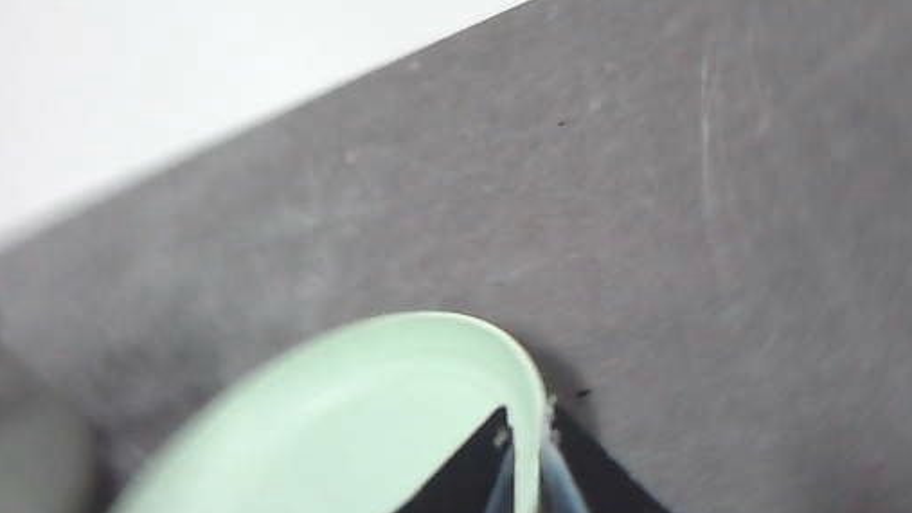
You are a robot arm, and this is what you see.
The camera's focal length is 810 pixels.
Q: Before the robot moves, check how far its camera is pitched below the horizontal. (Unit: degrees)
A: 28°
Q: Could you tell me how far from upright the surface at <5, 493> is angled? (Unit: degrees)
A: 3°
